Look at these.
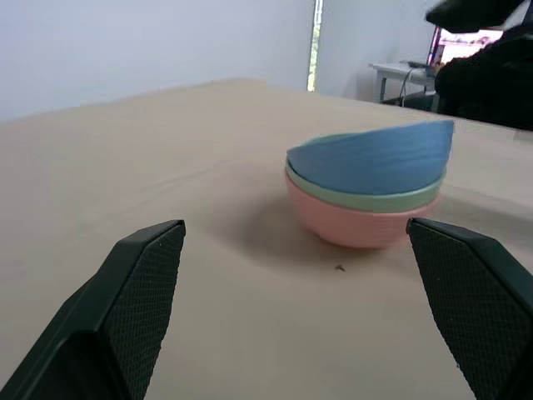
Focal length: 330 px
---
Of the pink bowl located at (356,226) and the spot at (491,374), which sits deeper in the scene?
pink bowl located at (356,226)
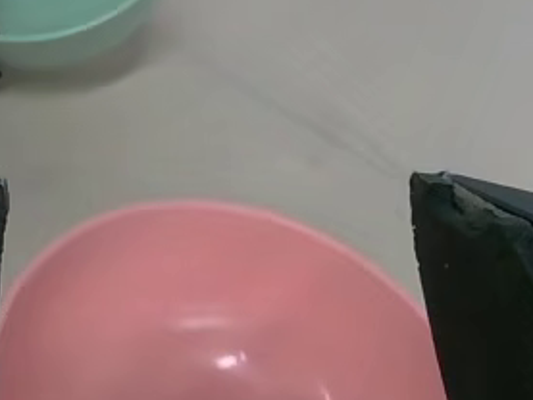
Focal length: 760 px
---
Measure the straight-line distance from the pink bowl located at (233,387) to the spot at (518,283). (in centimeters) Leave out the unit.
19.3
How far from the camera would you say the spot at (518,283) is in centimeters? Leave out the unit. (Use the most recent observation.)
7.7
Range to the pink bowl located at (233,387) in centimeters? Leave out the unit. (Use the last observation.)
26.0
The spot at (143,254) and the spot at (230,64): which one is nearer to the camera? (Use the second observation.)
spot at (143,254)
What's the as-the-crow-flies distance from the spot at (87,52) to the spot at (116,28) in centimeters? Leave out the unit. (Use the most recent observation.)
1.9
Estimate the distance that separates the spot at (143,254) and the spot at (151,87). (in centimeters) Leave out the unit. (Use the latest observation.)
14.7
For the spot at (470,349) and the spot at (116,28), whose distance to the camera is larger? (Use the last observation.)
spot at (116,28)
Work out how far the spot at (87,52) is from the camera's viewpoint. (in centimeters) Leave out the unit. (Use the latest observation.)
33.6
